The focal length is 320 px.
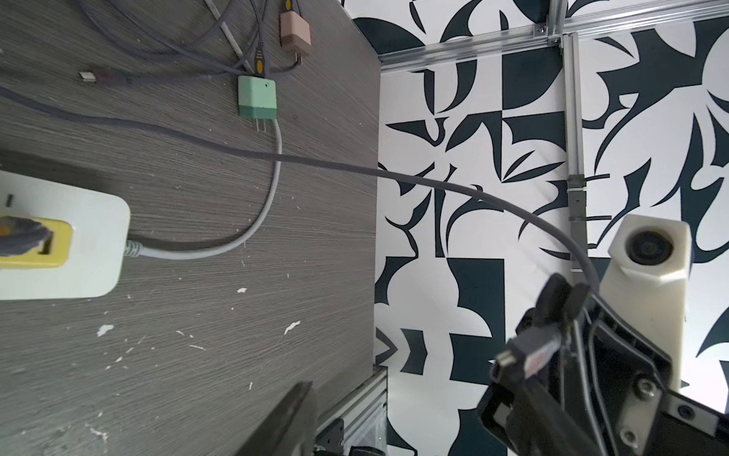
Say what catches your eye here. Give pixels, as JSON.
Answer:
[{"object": "grey cable", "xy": [437, 187]}]

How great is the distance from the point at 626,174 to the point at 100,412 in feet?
2.76

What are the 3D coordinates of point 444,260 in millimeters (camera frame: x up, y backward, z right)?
(-74, -757, 199)

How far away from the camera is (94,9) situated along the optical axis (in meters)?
0.29

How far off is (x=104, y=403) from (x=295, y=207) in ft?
0.95

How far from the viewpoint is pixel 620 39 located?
60.4 centimetres

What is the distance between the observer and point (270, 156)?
0.45 m

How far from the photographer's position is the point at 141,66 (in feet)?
1.05

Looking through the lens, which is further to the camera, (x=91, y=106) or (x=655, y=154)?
(x=655, y=154)

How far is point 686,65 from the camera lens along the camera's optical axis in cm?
54.8

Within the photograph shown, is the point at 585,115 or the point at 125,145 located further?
the point at 585,115

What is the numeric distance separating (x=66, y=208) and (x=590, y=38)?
34.67 inches

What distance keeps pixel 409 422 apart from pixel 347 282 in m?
0.40

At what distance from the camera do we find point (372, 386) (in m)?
0.74

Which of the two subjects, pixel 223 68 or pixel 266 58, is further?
pixel 266 58

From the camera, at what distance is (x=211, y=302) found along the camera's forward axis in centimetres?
38.5

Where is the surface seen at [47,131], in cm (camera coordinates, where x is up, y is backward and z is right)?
(6.6, -26.6, -22.7)

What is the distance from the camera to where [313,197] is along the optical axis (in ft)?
1.82
